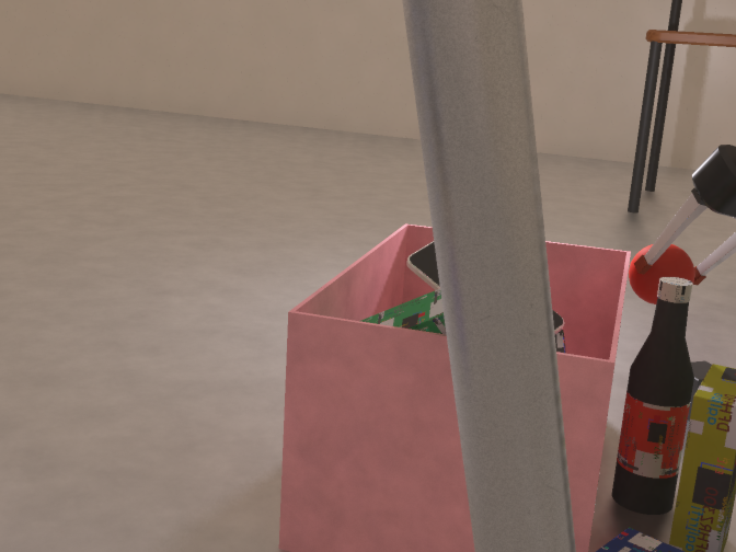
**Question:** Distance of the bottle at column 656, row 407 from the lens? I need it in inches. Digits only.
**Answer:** 35.4

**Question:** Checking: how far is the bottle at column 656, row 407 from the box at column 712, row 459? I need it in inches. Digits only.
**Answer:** 4.5

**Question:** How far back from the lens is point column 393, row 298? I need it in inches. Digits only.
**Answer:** 43.1

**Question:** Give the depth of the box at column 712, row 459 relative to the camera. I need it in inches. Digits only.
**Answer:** 31.0

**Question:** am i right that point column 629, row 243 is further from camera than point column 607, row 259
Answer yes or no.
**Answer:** yes

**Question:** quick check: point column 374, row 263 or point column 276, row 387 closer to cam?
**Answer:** point column 374, row 263

